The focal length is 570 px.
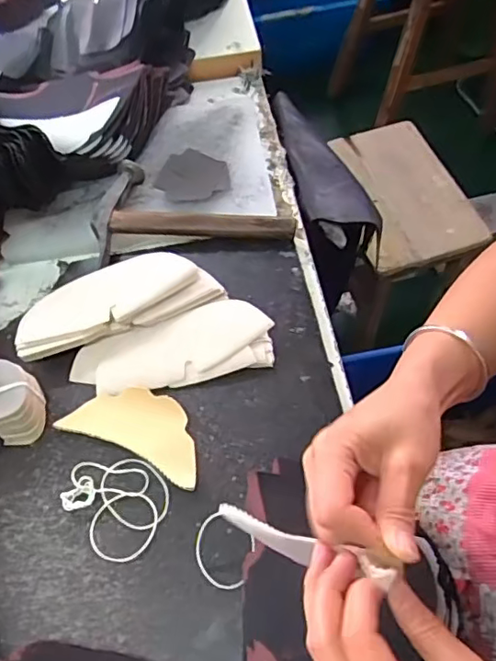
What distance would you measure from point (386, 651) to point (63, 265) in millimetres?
485

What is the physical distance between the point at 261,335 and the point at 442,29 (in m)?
1.384

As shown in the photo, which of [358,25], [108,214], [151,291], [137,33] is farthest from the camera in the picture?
[358,25]

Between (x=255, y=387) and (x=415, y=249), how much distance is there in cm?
54.9

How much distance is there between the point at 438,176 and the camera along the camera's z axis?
1014mm

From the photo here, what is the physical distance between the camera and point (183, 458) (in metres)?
0.475

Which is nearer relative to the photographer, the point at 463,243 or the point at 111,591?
the point at 111,591

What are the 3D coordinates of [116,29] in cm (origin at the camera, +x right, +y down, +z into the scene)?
(-15.3, -34.8, 66.0)

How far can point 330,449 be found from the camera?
309 mm

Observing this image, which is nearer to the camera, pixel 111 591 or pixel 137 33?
pixel 111 591

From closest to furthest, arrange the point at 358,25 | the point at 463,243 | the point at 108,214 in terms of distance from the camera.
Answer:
1. the point at 108,214
2. the point at 463,243
3. the point at 358,25

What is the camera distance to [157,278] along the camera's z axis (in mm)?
534

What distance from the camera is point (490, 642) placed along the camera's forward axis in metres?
0.413

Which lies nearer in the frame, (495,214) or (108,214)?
(108,214)

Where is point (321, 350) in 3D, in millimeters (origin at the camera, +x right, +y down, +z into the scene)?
(67, 19, 522)

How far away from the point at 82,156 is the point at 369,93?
4.365 feet

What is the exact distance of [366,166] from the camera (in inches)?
40.29

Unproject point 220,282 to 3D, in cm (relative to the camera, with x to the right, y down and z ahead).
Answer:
(-2.7, -4.7, 55.6)

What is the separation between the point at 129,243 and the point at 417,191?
0.597 meters

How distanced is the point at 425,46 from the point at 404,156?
74.2 centimetres

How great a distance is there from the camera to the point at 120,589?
1.412ft

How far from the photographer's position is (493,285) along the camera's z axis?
16.75 inches

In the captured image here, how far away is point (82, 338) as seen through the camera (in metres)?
0.512
